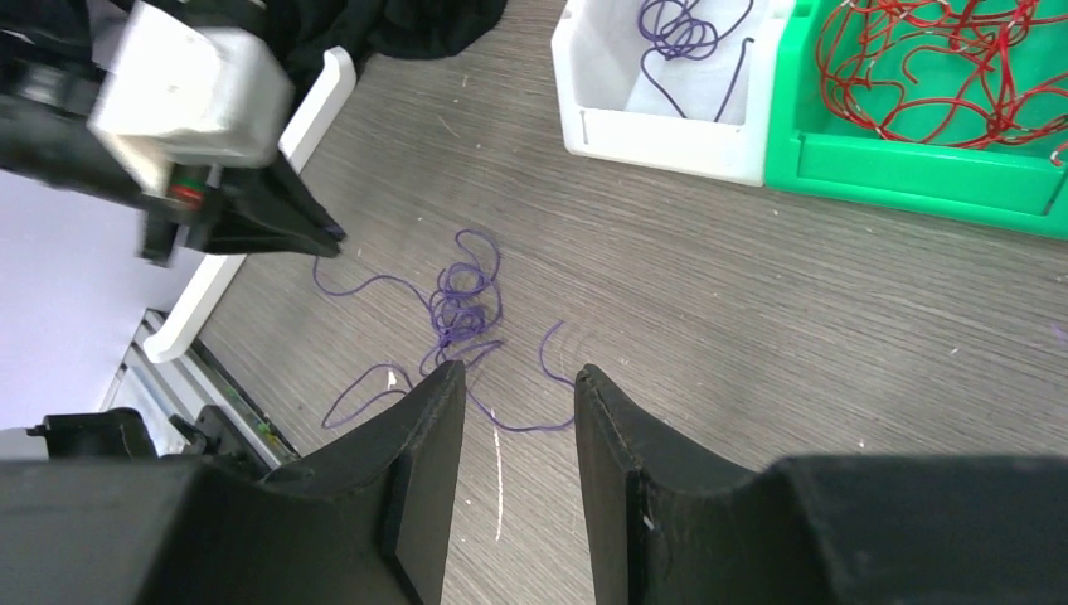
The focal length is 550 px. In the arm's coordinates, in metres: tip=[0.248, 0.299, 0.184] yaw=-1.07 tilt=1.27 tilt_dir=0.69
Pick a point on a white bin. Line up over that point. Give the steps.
White bin: at (625, 126)
Going straight down, the gripper lands at: (692, 434)
Offset right in the image ≈ -0.005 m
Offset up in the image ≈ 0.162 m
Image right, in the arm's axes = (cos(yaw), sin(yaw)) = (cos(-1.07), sin(-1.07)) = (0.480, -0.877)
Image up, in the arm's axes = (-sin(yaw), cos(yaw)) = (0.877, 0.480)
Move = offset right × image right + offset up × image up = -0.005 × (0.480, -0.877) + 0.162 × (0.877, 0.480) = (0.140, 0.082) m
New position = tip + move = (0.248, 0.299) + (0.140, 0.082) = (0.388, 0.381) m
Distance to move = √(0.140² + 0.082²) = 0.162 m
Lined up to begin with (within 0.02 m)? 0.162 ≥ 0.02, so no
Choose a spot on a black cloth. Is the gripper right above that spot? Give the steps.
Black cloth: at (398, 28)
Going straight down, the gripper lands at: (692, 434)
Offset right in the image ≈ -0.201 m
Offset up in the image ≈ 0.351 m
Image right, in the arm's axes = (cos(yaw), sin(yaw)) = (cos(-1.07), sin(-1.07)) = (0.480, -0.877)
Image up, in the arm's axes = (-sin(yaw), cos(yaw)) = (0.877, 0.480)
Move = offset right × image right + offset up × image up = -0.201 × (0.480, -0.877) + 0.351 × (0.877, 0.480) = (0.211, 0.345) m
New position = tip + move = (0.248, 0.299) + (0.211, 0.345) = (0.459, 0.644) m
Distance to move = √(0.211² + 0.345²) = 0.404 m
Lined up (within 0.02 m)? 0.404 ≥ 0.02, so no
